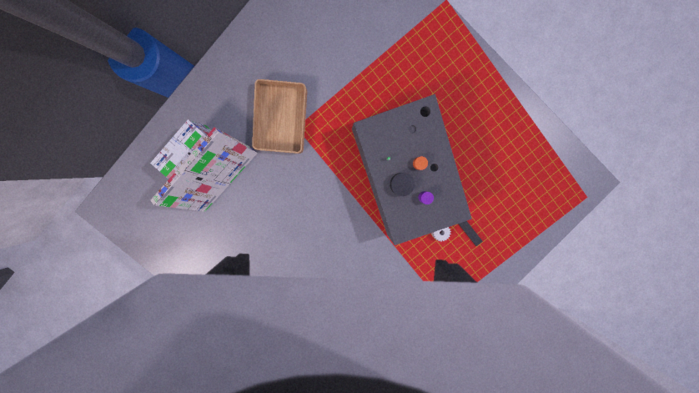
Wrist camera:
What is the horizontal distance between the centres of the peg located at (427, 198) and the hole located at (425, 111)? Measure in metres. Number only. 0.14
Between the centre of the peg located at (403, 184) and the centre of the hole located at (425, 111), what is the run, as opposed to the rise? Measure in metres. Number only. 0.12
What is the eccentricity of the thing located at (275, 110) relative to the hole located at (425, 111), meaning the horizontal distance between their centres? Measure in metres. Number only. 0.24
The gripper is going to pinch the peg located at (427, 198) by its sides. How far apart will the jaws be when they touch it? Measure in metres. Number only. 0.02
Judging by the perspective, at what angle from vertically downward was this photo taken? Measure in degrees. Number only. 6
